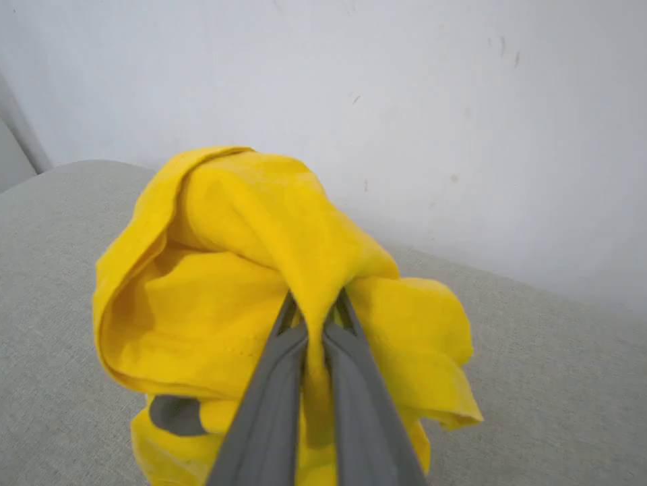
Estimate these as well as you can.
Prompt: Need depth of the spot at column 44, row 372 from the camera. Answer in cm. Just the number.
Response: 25.4

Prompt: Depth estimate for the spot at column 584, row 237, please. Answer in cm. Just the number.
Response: 42.8

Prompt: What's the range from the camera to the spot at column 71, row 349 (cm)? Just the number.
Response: 26.9

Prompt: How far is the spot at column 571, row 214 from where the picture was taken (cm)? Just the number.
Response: 41.7

